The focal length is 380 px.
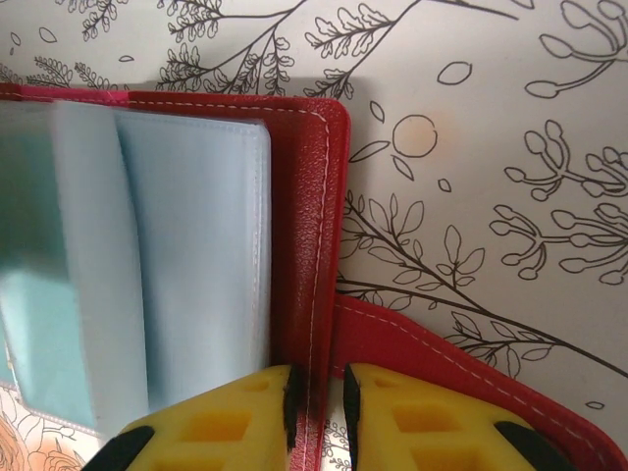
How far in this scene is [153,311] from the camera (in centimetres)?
10.1

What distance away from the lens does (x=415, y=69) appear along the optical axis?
0.250 feet

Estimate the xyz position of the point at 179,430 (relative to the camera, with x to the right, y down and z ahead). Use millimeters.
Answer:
(-23, 32, 63)

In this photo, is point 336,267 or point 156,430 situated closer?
point 156,430

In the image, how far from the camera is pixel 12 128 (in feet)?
0.296

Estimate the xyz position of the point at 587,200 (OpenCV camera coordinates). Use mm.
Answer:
(50, -6, 70)

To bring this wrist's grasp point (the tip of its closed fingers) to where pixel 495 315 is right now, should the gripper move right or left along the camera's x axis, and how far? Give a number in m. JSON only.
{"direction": "right", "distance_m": 0.036}

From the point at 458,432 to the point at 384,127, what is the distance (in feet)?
0.192

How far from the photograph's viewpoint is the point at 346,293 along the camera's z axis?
0.090 m

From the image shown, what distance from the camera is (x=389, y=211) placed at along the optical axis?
8.3 centimetres

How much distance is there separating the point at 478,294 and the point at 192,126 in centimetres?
7.1

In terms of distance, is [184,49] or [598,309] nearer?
[598,309]

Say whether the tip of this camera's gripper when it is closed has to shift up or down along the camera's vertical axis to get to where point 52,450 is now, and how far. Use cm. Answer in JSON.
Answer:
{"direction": "down", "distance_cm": 4.5}

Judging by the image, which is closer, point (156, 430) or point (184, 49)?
point (156, 430)

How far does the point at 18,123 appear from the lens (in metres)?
0.089

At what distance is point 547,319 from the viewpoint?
2.99 inches

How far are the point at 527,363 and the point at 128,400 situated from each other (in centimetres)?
10.2

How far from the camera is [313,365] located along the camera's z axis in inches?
3.69

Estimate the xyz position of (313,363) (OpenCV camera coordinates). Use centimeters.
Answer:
(-0.1, 3.1, 9.4)

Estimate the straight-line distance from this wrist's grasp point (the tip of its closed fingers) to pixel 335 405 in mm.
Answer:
9

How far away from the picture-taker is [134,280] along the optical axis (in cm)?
9.8

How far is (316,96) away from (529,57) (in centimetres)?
4.2

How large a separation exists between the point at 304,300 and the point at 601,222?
6.2cm

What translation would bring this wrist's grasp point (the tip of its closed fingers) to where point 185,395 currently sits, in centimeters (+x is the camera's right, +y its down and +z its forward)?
(-3.7, 0.9, 1.2)
